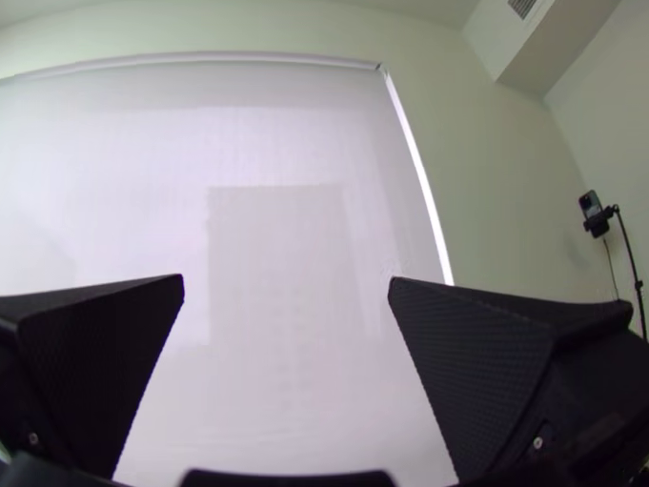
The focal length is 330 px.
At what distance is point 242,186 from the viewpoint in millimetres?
705

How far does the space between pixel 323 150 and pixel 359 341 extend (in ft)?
1.525

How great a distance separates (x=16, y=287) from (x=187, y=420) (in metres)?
0.478

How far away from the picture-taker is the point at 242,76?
808mm

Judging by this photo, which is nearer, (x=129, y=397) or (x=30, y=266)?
(x=129, y=397)

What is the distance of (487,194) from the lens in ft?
3.011

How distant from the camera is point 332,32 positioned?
0.968 m

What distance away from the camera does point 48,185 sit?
0.567 m

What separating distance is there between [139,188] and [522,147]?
128.5cm

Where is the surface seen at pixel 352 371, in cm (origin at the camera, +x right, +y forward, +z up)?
(6.1, 64.3, -26.5)

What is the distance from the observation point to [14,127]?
0.566 metres

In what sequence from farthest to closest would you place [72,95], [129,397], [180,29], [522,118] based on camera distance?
[522,118] > [180,29] > [72,95] > [129,397]

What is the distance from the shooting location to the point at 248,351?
0.599m

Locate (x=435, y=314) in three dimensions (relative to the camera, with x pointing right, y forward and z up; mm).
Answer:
(30, 85, -20)

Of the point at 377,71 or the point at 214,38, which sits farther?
the point at 377,71

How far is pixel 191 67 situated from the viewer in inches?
30.55

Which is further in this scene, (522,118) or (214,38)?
(522,118)

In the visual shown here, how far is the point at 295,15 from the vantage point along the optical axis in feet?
3.135

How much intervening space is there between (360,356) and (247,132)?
58.0 centimetres

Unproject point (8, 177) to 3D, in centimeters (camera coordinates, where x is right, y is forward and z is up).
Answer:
(-80.6, 53.2, 13.8)

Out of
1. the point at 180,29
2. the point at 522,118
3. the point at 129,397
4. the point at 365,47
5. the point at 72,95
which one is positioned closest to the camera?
the point at 129,397

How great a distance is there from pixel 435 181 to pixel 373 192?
21.0 cm

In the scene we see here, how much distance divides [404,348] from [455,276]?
9.14 inches
